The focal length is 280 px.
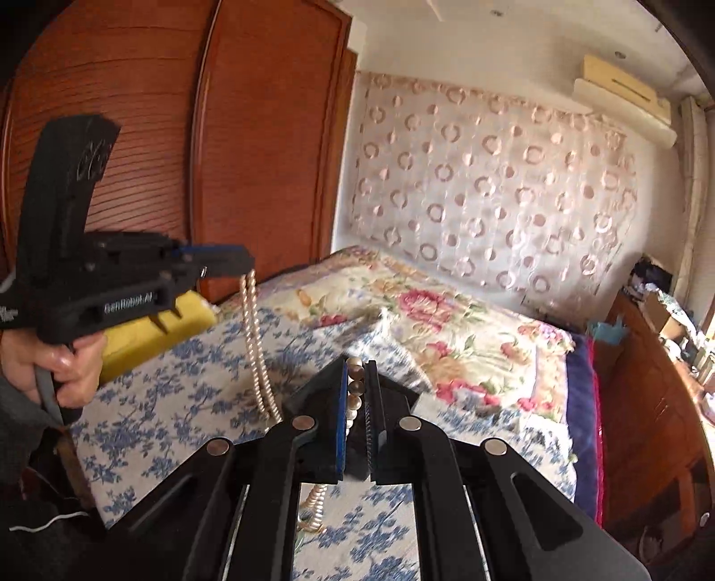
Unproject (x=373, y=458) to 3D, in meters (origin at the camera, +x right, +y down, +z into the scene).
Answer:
(0.005, 0.047, 0.073)

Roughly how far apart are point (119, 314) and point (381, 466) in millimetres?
119

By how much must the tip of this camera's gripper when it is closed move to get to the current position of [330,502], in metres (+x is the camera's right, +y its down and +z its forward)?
(-0.030, 0.190, 0.121)

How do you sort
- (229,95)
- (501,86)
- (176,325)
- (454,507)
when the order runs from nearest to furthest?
(454,507) < (176,325) < (229,95) < (501,86)

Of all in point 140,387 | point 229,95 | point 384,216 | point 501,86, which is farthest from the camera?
point 384,216

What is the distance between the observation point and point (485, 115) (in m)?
1.49

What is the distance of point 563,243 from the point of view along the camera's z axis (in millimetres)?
1535

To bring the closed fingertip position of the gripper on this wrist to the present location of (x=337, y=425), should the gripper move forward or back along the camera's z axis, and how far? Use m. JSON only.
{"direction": "back", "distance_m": 0.047}

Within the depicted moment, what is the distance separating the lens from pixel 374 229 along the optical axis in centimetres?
233.1

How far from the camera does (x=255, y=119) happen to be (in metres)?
0.84

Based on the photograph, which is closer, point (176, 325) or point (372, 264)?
point (176, 325)

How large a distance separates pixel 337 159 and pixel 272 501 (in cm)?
239.2

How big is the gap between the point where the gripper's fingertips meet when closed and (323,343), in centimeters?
37.2

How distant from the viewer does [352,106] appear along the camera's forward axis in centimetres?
194.8

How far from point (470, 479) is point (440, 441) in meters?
0.02

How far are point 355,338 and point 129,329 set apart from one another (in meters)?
0.68

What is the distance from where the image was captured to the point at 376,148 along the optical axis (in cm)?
202.1

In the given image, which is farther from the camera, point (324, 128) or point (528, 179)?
point (528, 179)

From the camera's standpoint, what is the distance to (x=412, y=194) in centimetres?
203.6

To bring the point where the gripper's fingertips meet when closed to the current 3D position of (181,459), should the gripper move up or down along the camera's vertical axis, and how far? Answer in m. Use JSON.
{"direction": "down", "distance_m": 0.162}

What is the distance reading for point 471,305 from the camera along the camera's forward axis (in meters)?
1.29

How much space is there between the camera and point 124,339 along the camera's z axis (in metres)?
0.48

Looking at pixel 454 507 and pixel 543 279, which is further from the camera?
pixel 543 279

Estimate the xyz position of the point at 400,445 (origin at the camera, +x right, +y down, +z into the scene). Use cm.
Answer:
(1.4, 4.4, 7.6)

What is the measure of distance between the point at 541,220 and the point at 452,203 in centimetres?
69.4

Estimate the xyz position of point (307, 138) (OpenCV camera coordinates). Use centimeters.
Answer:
(-22.8, -76.5, 111.7)

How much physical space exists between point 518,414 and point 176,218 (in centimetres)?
122.7
